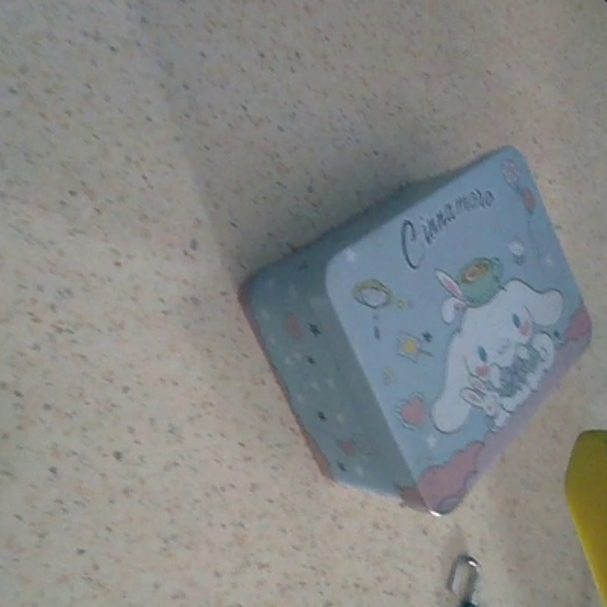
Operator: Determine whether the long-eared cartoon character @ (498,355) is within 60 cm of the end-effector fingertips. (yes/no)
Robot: yes
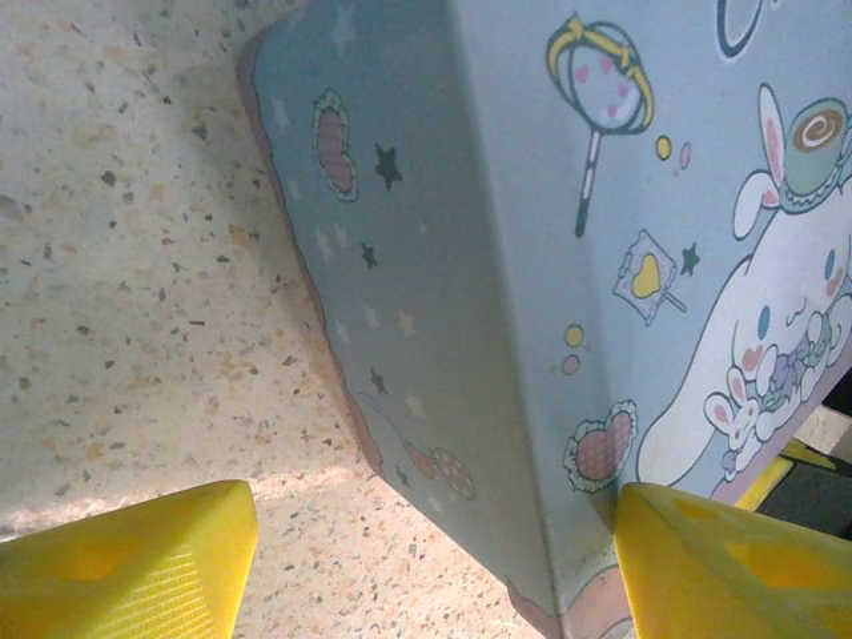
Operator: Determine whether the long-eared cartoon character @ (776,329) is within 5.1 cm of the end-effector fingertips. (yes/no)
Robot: no
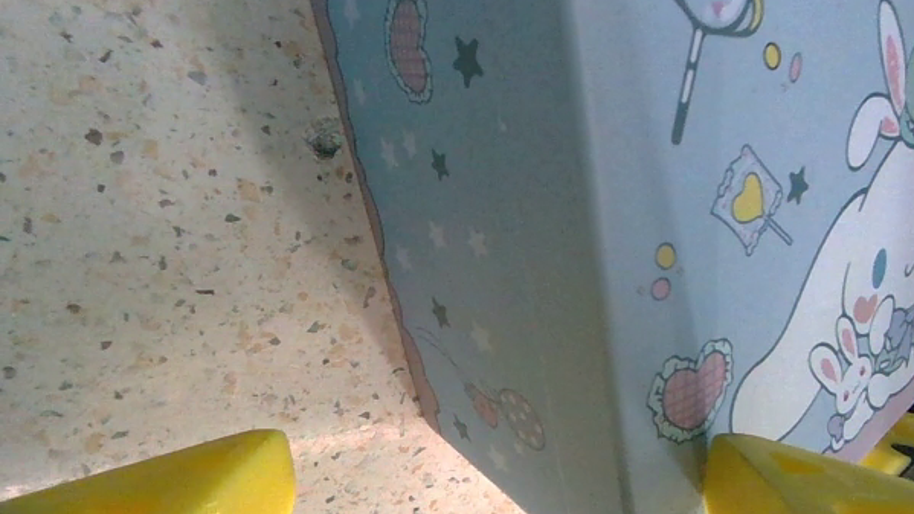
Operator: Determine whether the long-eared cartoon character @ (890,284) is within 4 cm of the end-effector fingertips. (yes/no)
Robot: no
